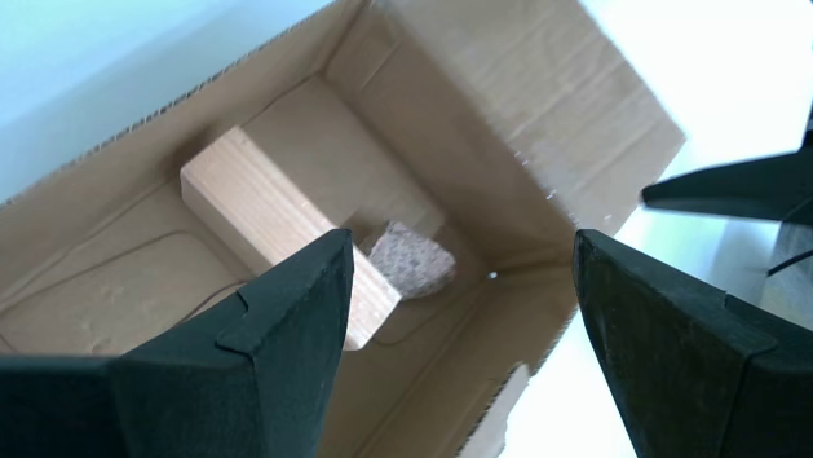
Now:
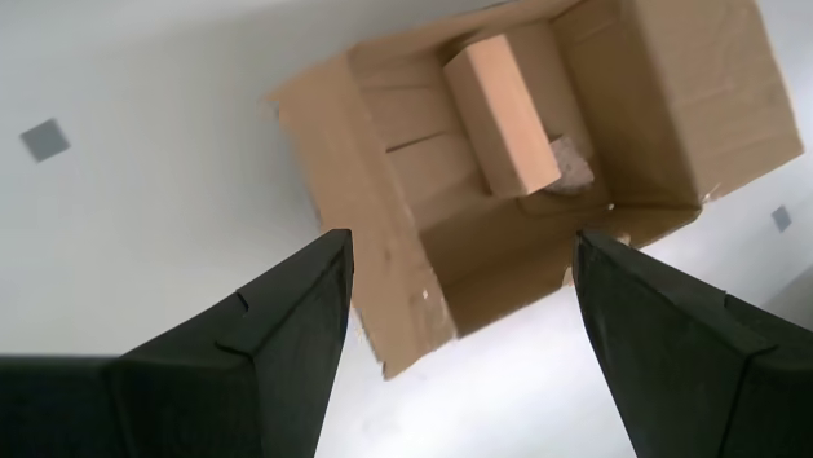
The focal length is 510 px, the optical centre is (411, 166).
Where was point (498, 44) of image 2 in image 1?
[231, 142]
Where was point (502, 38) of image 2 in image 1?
[236, 130]
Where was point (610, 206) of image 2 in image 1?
[492, 275]
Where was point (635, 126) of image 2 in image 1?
[476, 174]
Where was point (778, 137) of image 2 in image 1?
[651, 131]
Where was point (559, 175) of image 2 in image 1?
[397, 293]
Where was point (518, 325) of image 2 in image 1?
out of view
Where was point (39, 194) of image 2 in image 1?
out of view
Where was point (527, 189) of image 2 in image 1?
[358, 340]
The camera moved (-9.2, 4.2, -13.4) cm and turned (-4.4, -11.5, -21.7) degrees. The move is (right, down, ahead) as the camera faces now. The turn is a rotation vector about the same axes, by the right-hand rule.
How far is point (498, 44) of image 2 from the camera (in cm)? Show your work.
Same point in image 1: (231, 142)
Lens distortion: small
With the camera's turn undone = (231, 142) rotated by (4.4, 11.5, 21.7) degrees = (364, 61)
Shift in x = 364 - 498 = -134 px
Pixels from centre = 364 - 411 = -47 px
Depth = (focal length * move right - pixels from centre * move ahead) / shift = (510 * (-9.2) - (-47) * (-13.4)) / (-134) = (-4692 - 629.8) / (-134) = -5321.8 / (-134) = 39.7 cm
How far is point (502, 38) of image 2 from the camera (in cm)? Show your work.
Same point in image 1: (236, 130)
Lens distortion: small
With the camera's turn undone = (236, 130) rotated by (4.4, 11.5, 21.7) degrees = (372, 52)
Shift in x = 372 - 502 = -130 px
Pixels from centre = 372 - 411 = -39 px
Depth = (focal length * move right - pixels from centre * move ahead) / shift = (510 * (-9.2) - (-39) * (-13.4)) / (-130) = (-4692 - 522.6) / (-130) = -5214.6 / (-130) = 40.1 cm
